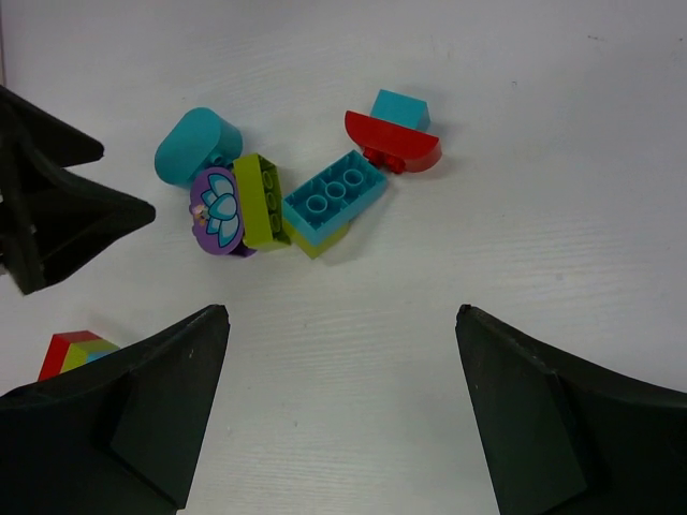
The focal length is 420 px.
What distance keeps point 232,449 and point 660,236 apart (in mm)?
312

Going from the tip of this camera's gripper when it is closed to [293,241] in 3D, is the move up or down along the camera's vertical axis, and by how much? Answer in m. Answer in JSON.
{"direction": "up", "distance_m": 0.030}

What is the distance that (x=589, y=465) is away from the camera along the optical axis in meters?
0.068

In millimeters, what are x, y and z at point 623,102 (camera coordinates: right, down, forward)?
(172, -93, 254)

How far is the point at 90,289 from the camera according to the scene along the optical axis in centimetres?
35.6

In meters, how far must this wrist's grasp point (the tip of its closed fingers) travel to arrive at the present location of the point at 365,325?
0.142

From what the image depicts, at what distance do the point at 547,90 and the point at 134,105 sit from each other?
32.3 centimetres

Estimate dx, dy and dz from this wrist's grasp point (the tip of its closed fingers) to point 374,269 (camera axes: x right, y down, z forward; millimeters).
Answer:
(23, -11, 140)

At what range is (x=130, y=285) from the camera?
0.344m

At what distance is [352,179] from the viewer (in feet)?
0.921

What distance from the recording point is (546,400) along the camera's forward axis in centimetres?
8.2

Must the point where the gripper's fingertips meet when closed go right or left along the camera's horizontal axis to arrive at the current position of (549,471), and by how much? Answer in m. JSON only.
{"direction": "right", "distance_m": 0.041}

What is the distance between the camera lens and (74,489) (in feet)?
0.226

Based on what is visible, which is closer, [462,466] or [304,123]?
[462,466]

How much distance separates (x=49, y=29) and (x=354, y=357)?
416 millimetres

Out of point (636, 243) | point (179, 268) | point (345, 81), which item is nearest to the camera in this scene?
point (636, 243)

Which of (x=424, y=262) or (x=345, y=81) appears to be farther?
(x=345, y=81)

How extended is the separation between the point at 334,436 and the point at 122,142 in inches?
11.62

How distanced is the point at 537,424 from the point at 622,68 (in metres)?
0.262

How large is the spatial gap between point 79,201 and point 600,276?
29.4 cm

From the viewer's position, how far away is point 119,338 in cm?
34.3

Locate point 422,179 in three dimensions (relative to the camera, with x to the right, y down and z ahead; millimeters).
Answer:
(56, -51, 285)

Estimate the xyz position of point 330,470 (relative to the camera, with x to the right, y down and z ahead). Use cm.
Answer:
(-0.7, 14.5, 28.5)

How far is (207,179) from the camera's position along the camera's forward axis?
29.7 centimetres

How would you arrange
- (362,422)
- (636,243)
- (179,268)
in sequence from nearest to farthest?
1. (636,243)
2. (362,422)
3. (179,268)

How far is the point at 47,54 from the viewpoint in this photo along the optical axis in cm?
39.4
